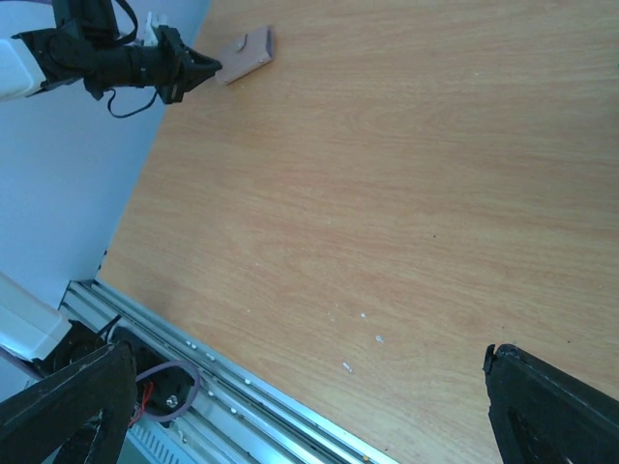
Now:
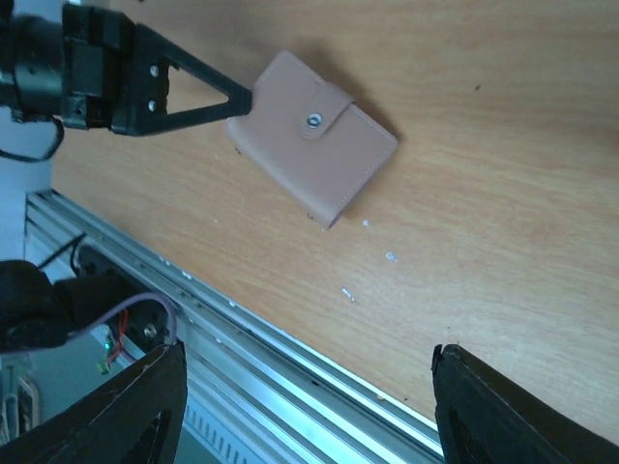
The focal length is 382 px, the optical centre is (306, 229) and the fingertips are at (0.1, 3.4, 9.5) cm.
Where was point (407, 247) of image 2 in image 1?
[390, 332]
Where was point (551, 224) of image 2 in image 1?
[478, 318]
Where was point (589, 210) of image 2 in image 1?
[498, 310]
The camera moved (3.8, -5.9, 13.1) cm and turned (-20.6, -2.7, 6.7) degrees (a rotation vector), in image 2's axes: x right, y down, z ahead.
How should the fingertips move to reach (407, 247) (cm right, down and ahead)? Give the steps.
In image 1: (390, 332)
Lens distortion: small
Without the rotation = (390, 332) rotated by (20.6, 2.7, -6.7) degrees = (410, 181)
Shift in y = 181 - 247 = -66 px
Pixels from centre = 181 - 229 = -48 px
Depth = (focal length * move down - pixels from centre * move ahead) / shift = (382 * (-5.9) - (-48) * 13.1) / (-66) = (-2253.8 - (-628.8)) / (-66) = -1625 / (-66) = 24.6 cm
Right of the camera = (x - centre x) * depth / focal length = (407 - 306) * 24.6 / 382 = 6.5 cm
Down from the camera = (y - centre y) * depth / focal length = (247 - 229) * 24.6 / 382 = 1.2 cm
Offset = (right, down, depth) - fingertips = (6.5, 1.2, 24.6) - (0.1, 3.4, 9.5) = (6.4, -2.2, 15.1) cm
If I closed now, would that point be between the fingertips? no
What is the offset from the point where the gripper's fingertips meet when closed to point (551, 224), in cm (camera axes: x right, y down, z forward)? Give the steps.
In image 1: (478, 318)
Lens distortion: small
Without the rotation = (478, 318) rotated by (20.6, 2.7, -6.7) degrees = (500, 157)
Shift in y = 157 - 224 = -67 px
Pixels from centre = 157 - 229 = -72 px
Depth = (focal length * move down - pixels from centre * move ahead) / shift = (382 * (-5.9) - (-72) * 13.1) / (-67) = (-2253.8 - (-943.2)) / (-67) = -1310.6 / (-67) = 19.6 cm
Right of the camera = (x - centre x) * depth / focal length = (551 - 306) * 19.6 / 382 = 12.6 cm
Down from the camera = (y - centre y) * depth / focal length = (224 - 229) * 19.6 / 382 = -0.3 cm
Offset = (right, down, depth) - fingertips = (12.6, -0.3, 19.6) - (0.1, 3.4, 9.5) = (12.5, -3.7, 10.1) cm
If I closed now, would that point be between the fingertips? no
